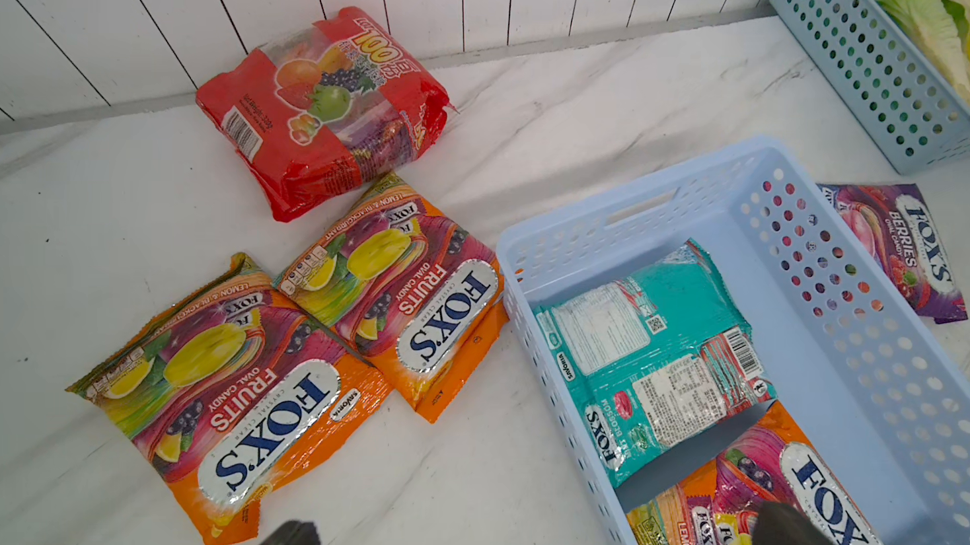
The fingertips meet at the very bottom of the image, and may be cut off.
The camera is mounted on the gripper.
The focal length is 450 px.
Question: Which way is the red bag at (x=328, y=106) from the gripper, left or right?
Answer: Left.

Question: gripper to the teal candy bag at (x=650, y=345): go left or go right?
Answer: Right.

Question: which way in the cam pic up or down so the jaws face the red bag at (x=328, y=106)
Answer: Up.

Question: how far is the red bag at (x=328, y=106) in front of gripper along the direction its pointing
Answer: 31.0 centimeters.

